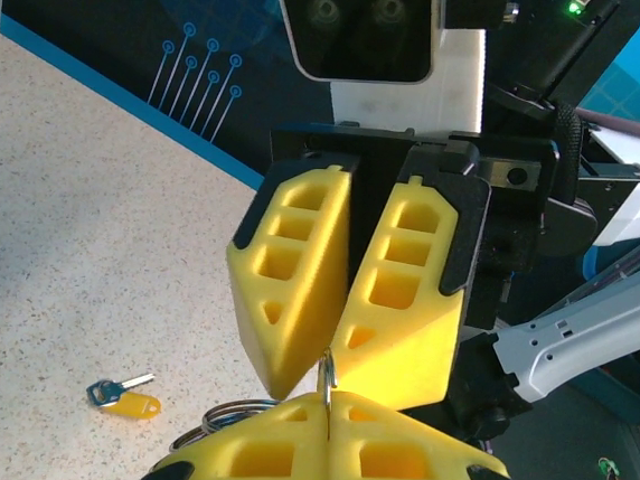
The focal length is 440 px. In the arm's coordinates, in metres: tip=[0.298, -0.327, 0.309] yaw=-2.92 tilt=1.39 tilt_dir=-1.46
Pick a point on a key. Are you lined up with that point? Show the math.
Key: pixel (105, 392)
Spot straight below the gripper: (329, 416)
Error right in the image ≈ -0.043 m
Error up in the image ≈ 0.150 m
Image right, in the arm's axes = (cos(yaw), sin(yaw)) = (cos(-2.92), sin(-2.92)) = (-0.976, -0.220)
Image up, in the arm's axes = (-sin(yaw), cos(yaw)) = (0.220, -0.976)
Move = error right * image right + error up * image up = -0.043 * (-0.976, -0.220) + 0.150 * (0.220, -0.976) = (0.075, -0.137) m
Goal = tip + move = (0.298, -0.327) + (0.075, -0.137) = (0.373, -0.464) m
Distance to move = sqrt(0.075^2 + (-0.137)^2) = 0.156 m
Lined up (within 0.02 m)? 0.156 >= 0.02, so no
